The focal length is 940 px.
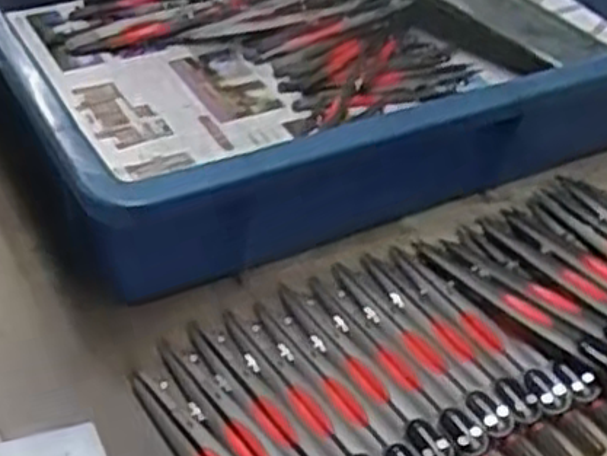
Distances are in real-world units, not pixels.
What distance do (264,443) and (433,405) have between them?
0.071m

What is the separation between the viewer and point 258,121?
52.3 cm

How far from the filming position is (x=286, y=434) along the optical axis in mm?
363

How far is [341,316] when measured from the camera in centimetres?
41.7

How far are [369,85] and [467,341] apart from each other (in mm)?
183

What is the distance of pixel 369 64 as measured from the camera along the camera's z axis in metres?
0.557

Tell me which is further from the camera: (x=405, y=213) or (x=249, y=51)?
(x=249, y=51)

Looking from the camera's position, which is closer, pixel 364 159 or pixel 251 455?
pixel 251 455

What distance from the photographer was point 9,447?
1.131 ft

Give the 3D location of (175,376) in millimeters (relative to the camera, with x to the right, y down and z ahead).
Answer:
(-52, 60, 384)

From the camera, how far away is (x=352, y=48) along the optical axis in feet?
1.862

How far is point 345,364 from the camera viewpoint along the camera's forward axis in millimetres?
396

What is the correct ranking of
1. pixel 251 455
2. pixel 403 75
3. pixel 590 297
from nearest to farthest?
pixel 251 455
pixel 590 297
pixel 403 75

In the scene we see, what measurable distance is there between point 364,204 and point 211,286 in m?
0.081

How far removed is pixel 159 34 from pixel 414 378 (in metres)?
0.275

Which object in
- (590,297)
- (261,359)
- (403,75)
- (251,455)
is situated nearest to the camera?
(251,455)

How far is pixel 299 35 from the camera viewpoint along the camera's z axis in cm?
56.7

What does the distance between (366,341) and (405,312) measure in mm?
27

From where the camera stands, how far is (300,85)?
54.3 cm

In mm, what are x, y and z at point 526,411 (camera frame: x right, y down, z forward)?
(89, 73, 384)

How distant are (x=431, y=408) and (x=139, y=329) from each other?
0.129 m

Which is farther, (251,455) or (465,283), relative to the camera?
(465,283)

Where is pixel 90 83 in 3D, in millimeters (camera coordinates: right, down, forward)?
(-122, -83, 532)
